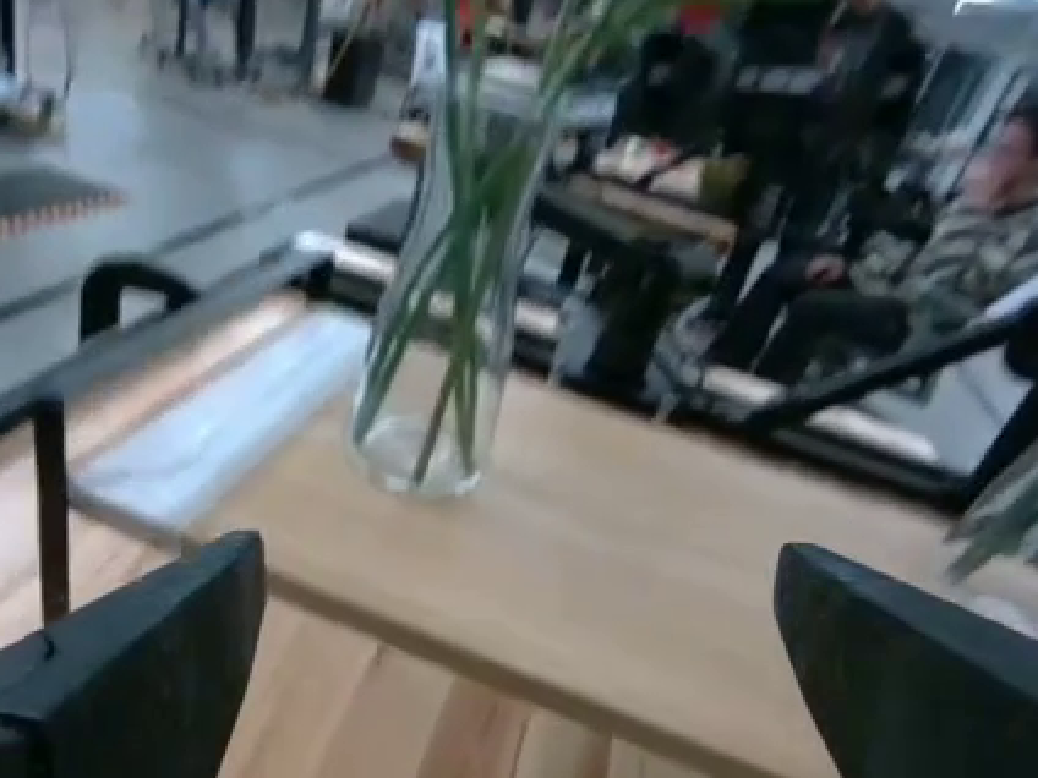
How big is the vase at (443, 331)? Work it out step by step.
Real size ≈ 14.9 cm
Edges: (405, 493), (504, 79)
Size in pixels = √((504 − 405)² + (493 − 79)²) = 426 px
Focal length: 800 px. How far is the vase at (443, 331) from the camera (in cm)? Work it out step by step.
Depth = focal length × real size ÷ size in pixels = 800 × 14.9 ÷ 426 = 28.0 cm
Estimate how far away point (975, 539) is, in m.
0.315
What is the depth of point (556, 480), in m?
0.334
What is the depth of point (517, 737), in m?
0.401
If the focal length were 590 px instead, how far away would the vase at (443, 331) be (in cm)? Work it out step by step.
Depth = focal length × real size ÷ size in pixels = 590 × 14.9 ÷ 426 = 20.6 cm
